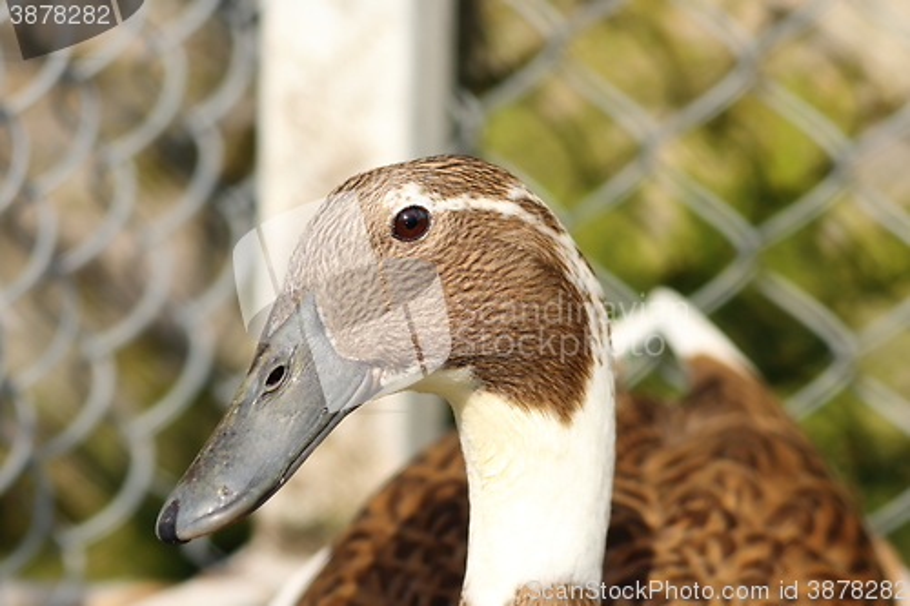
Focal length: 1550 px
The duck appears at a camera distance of 38.0 cm.
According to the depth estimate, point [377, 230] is 35.5 cm from the camera.
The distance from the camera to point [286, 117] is 56.4 cm.
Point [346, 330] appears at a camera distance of 35.8 cm.
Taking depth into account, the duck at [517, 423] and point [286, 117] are 22.2 cm apart.
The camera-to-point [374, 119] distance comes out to 55.5 cm.
